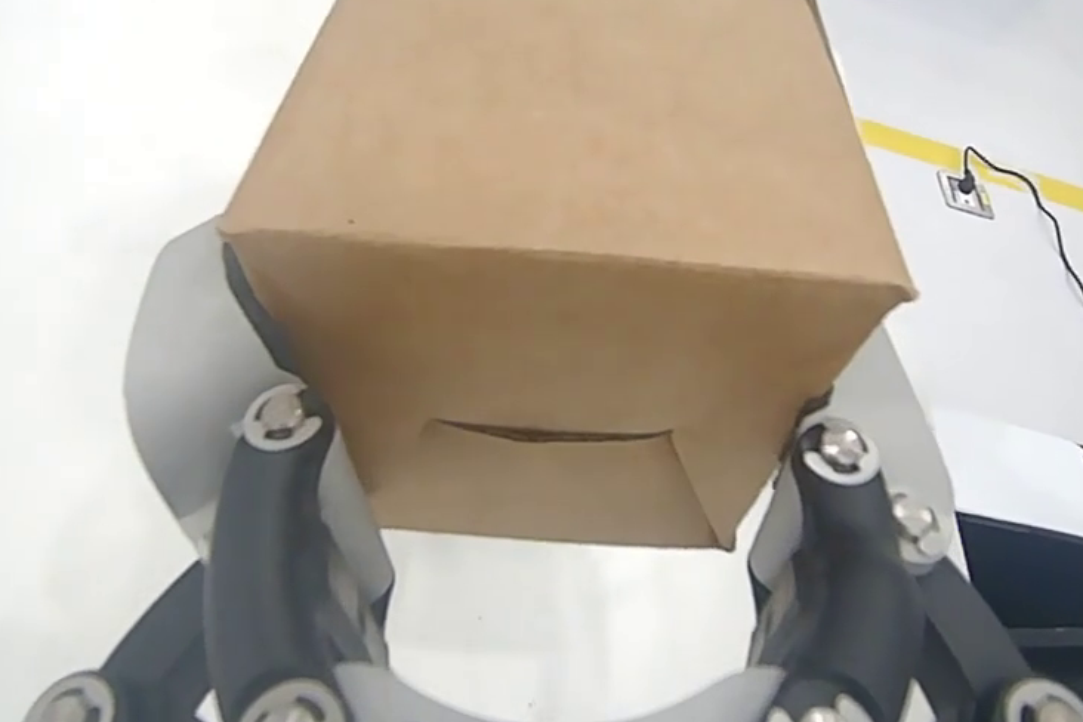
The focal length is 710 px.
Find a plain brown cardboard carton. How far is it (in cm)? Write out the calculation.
Pixel: (562, 222)
Opposite edges: (231, 204), (906, 271)
Apparent span = √((906 − 231)² + (271 − 204)²) = 678 px
Actual span ≈ 8.3 cm
Distance from the camera = focal length × actual span / apparent span = 710 × 8.3 / 678 = 8.7 cm
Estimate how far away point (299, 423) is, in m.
0.09
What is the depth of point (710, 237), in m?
0.09
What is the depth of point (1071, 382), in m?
1.33
